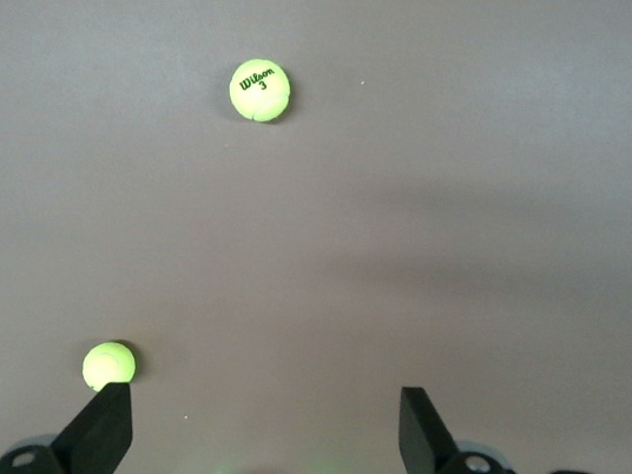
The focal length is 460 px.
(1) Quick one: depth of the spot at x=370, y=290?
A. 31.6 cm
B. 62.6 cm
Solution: B. 62.6 cm
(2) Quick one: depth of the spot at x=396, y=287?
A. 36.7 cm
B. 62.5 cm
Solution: B. 62.5 cm
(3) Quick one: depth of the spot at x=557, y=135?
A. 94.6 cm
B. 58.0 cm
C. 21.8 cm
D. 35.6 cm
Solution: B. 58.0 cm
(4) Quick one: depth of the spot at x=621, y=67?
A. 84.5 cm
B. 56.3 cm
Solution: B. 56.3 cm
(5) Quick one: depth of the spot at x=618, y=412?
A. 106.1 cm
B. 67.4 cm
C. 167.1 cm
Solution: B. 67.4 cm
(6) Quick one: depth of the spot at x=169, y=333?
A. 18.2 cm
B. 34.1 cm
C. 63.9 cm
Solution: C. 63.9 cm
